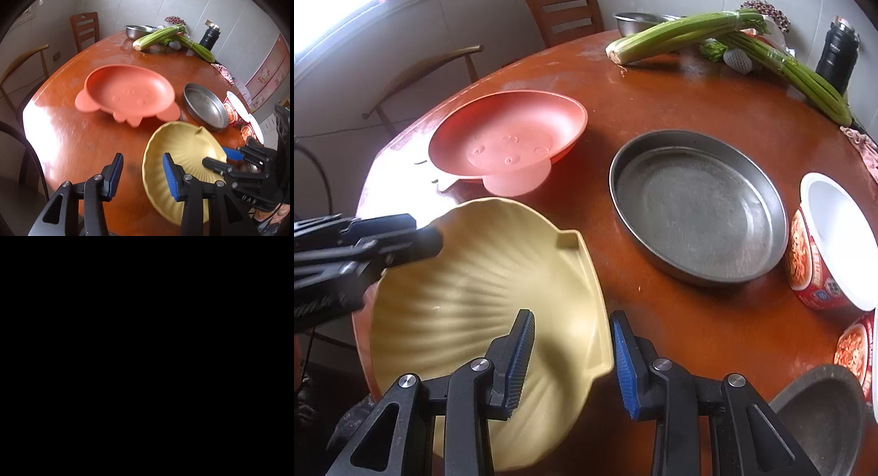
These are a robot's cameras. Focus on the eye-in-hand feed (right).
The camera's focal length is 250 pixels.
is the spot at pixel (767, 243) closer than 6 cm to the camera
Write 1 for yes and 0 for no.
0

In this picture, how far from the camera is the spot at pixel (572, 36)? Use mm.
868 mm.

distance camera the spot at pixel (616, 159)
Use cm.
16.9 cm.

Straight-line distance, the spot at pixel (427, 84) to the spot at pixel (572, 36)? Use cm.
66.1 cm.

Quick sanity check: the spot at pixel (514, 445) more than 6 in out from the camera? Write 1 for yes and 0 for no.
0

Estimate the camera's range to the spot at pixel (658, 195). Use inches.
7.1 in.

